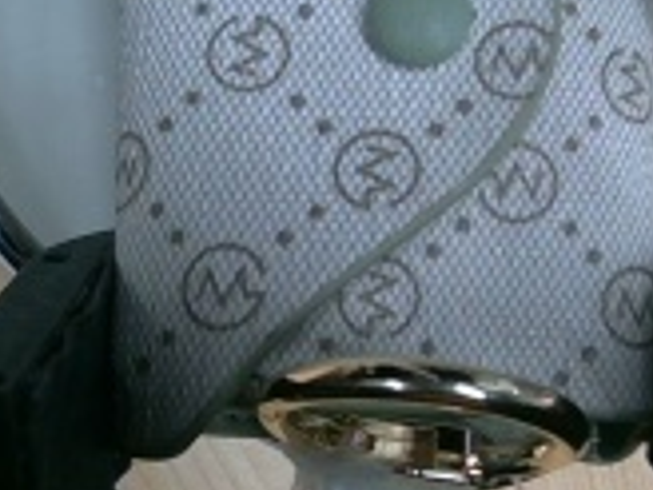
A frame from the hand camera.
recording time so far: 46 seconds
I'd like the distance from the camera to the patterned case @ <388, 57>. Use a full sentence. -> The camera sees the patterned case @ <388, 57> at a depth of 8.3 centimeters.
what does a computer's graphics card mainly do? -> it mainly handles drawing the images shown on the screen.
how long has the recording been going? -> it's been going for 46 seconds.
Tell me the distance from the viewpoint to the spot at <368, 340>. Tell me briefly. -> The camera depth at the spot at <368, 340> is 8.2 centimeters.
Quick one: depth of the spot at <639, 276>? Use a full sentence. -> The camera is separated from the spot at <639, 276> by 8.5 centimeters.
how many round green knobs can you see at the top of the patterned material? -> there's just one round green knob.
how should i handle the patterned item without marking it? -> grip it gently and keep hard or sharp edges from scraping the patterned surface.
Let me know the depth of the spot at <388, 181>. Use a full sentence. -> Looking through the camera, the spot at <388, 181> is about 8.2 centimeters away.
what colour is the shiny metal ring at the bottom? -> gold
